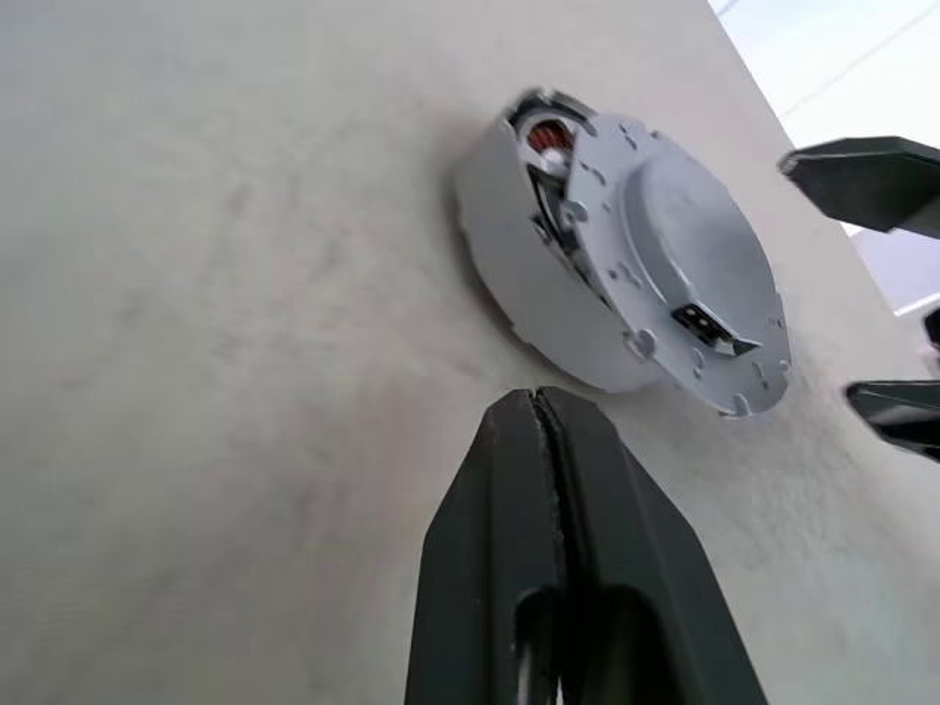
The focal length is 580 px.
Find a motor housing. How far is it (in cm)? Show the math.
Position in the image: (494, 244)
Edge pixels: (484, 136), (777, 400)
Apparent size = √((777 − 484)² + (400 − 136)²) = 394 px
Actual size ≈ 11.9 cm
Depth = focal length × actual size / apparent size = 580 × 11.9 / 394 = 17.5 cm
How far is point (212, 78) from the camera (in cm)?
14.5
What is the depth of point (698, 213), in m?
0.181
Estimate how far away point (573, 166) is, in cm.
16.3
